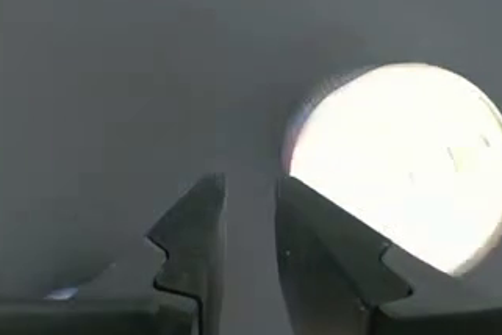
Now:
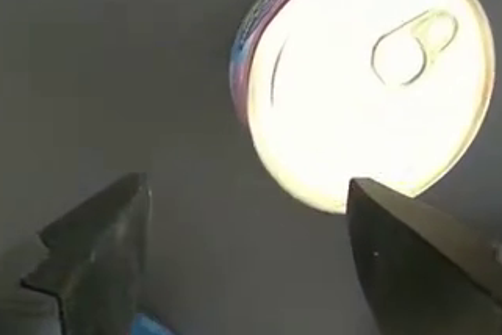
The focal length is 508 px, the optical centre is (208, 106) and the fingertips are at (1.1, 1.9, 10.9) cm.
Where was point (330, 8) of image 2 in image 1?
[375, 104]
